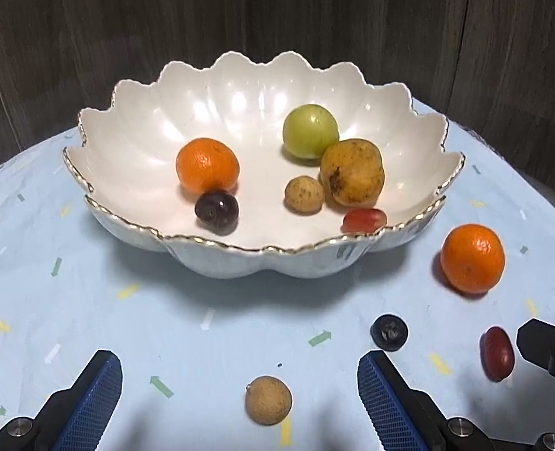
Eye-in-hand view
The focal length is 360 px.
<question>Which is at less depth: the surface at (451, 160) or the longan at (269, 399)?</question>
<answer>The longan at (269, 399)</answer>
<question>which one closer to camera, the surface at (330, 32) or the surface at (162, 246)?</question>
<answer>The surface at (162, 246)</answer>
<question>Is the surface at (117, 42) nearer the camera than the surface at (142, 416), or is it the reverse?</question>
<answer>The surface at (142, 416)</answer>
